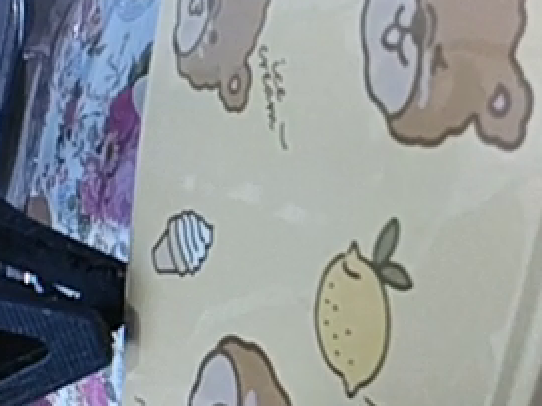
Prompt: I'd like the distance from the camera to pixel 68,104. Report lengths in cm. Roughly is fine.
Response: Approximately 33 cm.

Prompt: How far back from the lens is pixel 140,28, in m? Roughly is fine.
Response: 0.28 m, roughly.

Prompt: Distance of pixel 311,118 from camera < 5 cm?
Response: No

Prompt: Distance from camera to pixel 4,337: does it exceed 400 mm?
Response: No

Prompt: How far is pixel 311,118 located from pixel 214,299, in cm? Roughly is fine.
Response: I get 4 cm.

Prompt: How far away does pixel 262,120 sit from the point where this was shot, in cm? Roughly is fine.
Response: About 12 cm from the camera.

